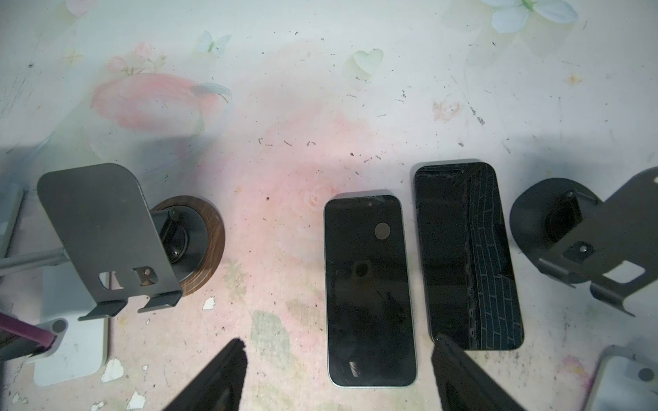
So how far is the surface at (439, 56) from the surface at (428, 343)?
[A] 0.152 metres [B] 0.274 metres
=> [B]
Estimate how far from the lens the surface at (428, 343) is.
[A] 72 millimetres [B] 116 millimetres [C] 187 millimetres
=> [C]
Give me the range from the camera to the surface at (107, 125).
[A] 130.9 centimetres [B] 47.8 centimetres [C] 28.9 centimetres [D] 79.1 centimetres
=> [C]
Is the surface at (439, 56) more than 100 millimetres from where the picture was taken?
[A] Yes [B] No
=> [A]
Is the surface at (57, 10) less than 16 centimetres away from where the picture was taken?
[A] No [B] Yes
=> [A]
